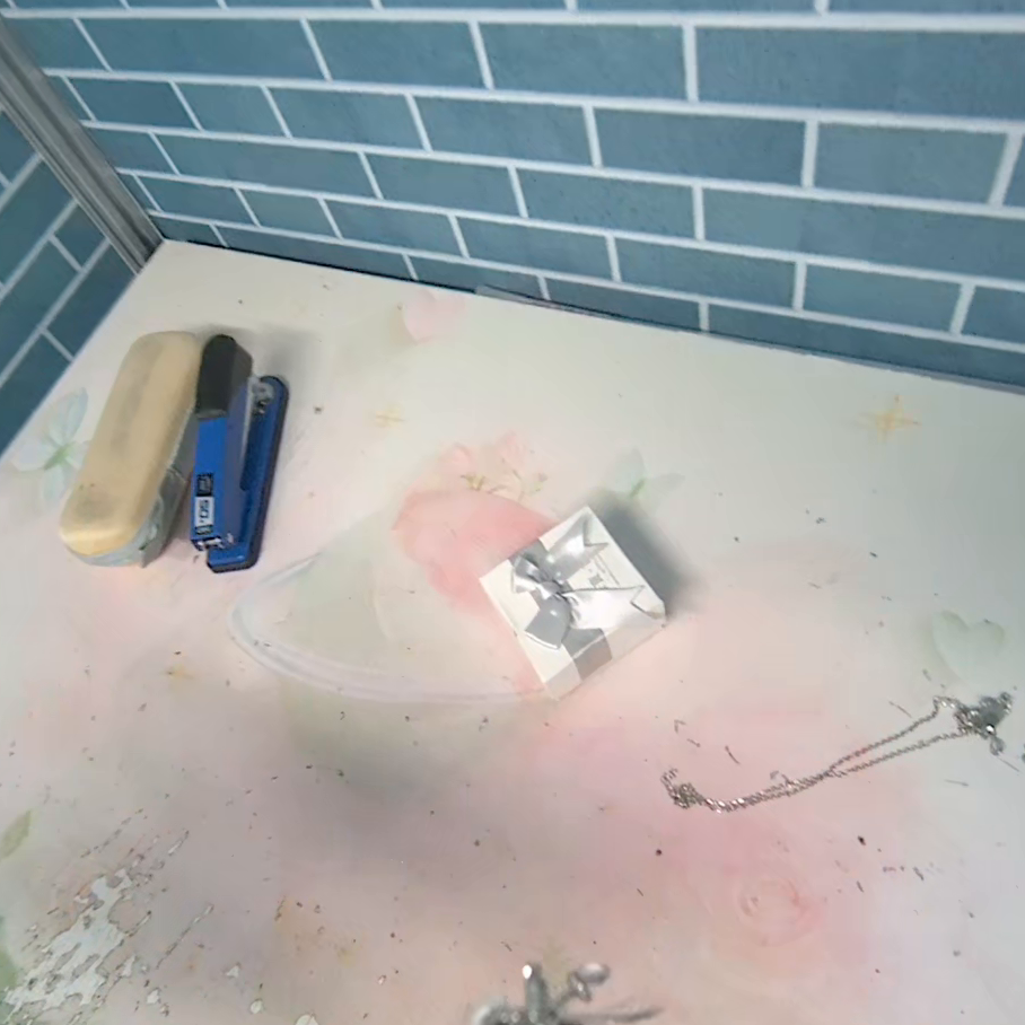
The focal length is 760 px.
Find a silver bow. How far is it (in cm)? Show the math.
Position in the image: (570, 610)
Endpoints: (549, 548), (592, 630)
Span in pixels = sqrt((592 - 549)**2 + (630 - 548)**2) = 93 px
True span ~ 5.1 cm
Depth = focal length * true span / span in pixels = 760 * 5.1 / 93 = 41.7 cm
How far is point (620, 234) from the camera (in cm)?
50.1
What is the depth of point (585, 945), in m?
0.378
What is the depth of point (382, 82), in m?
0.483
